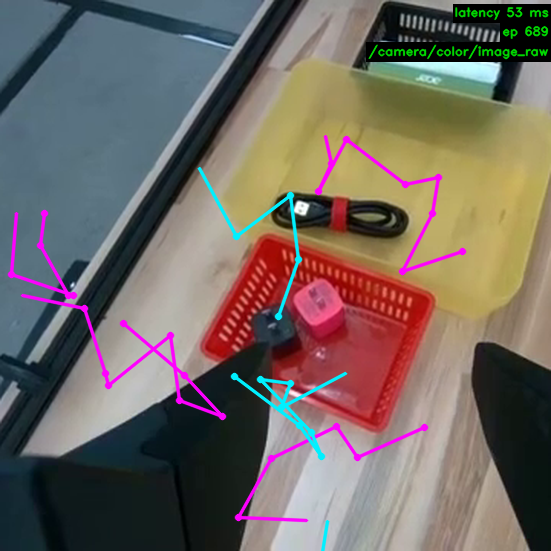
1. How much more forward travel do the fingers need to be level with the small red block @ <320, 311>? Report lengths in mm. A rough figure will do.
270
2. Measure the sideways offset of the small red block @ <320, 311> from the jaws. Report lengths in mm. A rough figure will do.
20 to the left
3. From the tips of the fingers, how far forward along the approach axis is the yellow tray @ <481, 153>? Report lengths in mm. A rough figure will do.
414
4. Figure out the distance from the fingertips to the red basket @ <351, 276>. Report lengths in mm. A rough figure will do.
296
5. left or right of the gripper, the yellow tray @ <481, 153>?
right
